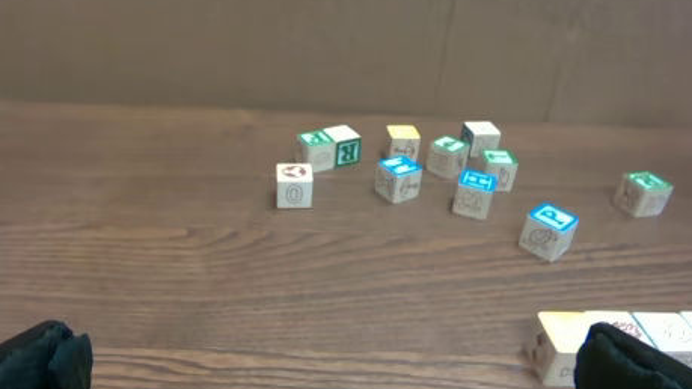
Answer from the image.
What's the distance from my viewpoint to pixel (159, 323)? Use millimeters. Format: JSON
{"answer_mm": 309}
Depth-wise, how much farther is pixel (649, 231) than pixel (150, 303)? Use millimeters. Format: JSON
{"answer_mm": 123}
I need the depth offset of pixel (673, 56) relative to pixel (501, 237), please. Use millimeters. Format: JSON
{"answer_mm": 183}
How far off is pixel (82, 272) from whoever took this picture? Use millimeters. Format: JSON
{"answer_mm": 342}
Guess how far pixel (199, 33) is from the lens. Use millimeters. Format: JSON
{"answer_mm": 568}
